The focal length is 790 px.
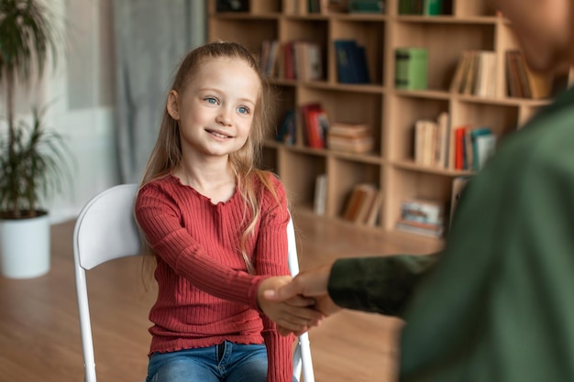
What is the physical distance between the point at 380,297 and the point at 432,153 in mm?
3362

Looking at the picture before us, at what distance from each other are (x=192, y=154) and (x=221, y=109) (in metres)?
0.12

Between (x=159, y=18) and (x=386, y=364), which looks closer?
(x=386, y=364)

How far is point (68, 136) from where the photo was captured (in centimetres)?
452

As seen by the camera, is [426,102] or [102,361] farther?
[426,102]

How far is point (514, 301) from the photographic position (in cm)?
56

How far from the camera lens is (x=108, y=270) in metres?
3.75

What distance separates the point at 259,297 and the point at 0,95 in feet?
10.5

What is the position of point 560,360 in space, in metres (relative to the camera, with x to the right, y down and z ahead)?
(0.20, 0.12, 0.58)

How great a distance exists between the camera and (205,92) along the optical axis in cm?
170

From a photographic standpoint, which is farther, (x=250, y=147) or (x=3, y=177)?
(x=3, y=177)

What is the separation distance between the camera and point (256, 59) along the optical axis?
178 centimetres

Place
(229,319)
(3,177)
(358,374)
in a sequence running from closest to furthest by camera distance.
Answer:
(229,319), (358,374), (3,177)

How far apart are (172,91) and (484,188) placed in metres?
1.27

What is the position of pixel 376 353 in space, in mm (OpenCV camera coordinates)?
(329, 597, 2900)

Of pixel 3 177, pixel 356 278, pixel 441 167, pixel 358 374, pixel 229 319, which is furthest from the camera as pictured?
pixel 441 167

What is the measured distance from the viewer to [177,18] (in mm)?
4898

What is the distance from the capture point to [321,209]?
479 cm

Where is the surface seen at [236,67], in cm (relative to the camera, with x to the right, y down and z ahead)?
(-11, -27, 171)

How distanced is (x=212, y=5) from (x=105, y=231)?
3.62m

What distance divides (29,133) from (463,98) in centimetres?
229

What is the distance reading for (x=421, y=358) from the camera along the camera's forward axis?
0.63 meters

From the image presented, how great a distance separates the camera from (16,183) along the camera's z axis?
11.6 feet
